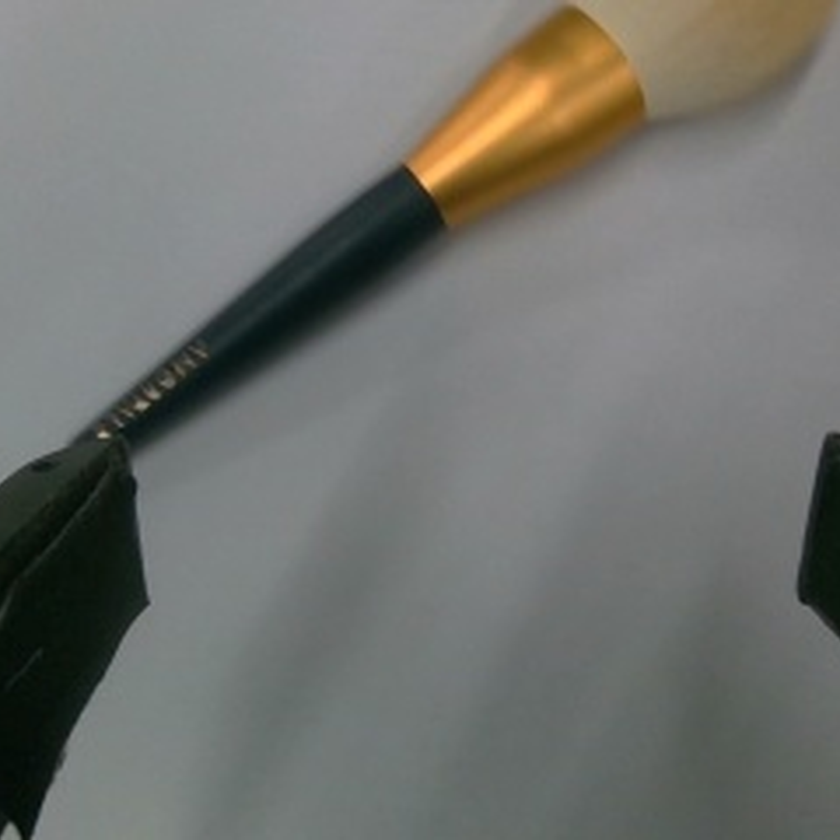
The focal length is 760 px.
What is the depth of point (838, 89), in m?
0.16
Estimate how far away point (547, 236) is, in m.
0.17
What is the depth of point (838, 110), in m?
0.16
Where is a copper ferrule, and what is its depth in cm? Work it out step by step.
Position in the image: (554, 103)
Endpoints: (426, 186), (619, 54)
Apparent size = √((619 − 426)² + (186 − 54)²) = 234 px
Real size ≈ 4.5 cm
Distance from the camera = focal length × real size / apparent size = 760 × 4.5 / 234 = 14.6 cm
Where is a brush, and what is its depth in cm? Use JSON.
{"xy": [621, 64], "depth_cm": 14.6}
